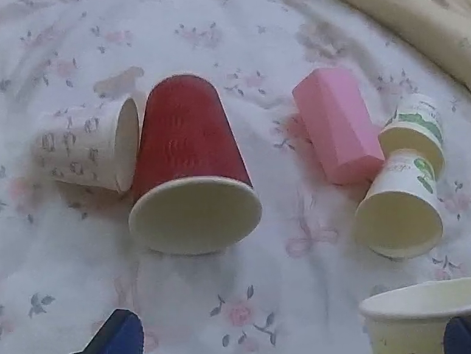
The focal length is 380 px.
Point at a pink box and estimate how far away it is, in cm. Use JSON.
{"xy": [336, 117], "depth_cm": 31.1}
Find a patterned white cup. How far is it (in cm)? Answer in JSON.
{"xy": [85, 144], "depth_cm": 21.9}
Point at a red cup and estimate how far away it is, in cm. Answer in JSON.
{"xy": [197, 202], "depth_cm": 22.1}
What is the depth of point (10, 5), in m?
0.30
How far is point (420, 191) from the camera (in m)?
0.27
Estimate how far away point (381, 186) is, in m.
0.28
